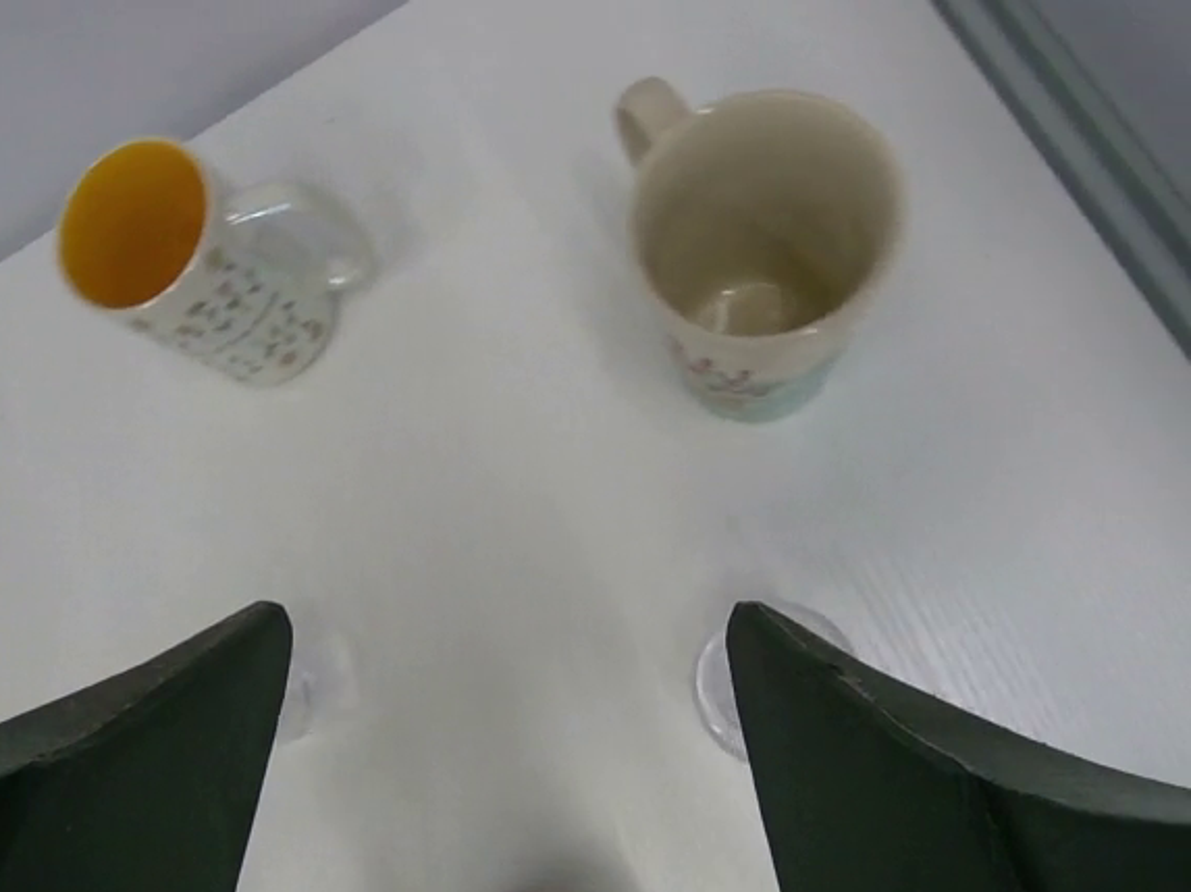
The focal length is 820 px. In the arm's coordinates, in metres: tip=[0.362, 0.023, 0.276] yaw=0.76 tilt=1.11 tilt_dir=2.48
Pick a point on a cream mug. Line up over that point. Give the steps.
Cream mug: pixel (768, 206)
Where the gripper would land: (665, 660)
Error right in the picture: about 0.058 m
Error up in the picture: about 0.180 m
Picture right, in the arm's axes = (cos(yaw), sin(yaw)) = (cos(0.76), sin(0.76)) = (0.725, 0.689)
Picture up, in the arm's axes = (-sin(yaw), cos(yaw)) = (-0.689, 0.725)
Move = error right * picture right + error up * picture up = 0.058 * (0.725, 0.689) + 0.180 * (-0.689, 0.725) = (-0.082, 0.170) m
New position = tip + move = (0.362, 0.023) + (-0.082, 0.170) = (0.280, 0.193) m
Length of the move = sqrt((-0.082)^2 + 0.170^2) = 0.189 m
Lined up already (within 0.02 m)? 0.189 >= 0.02, so no
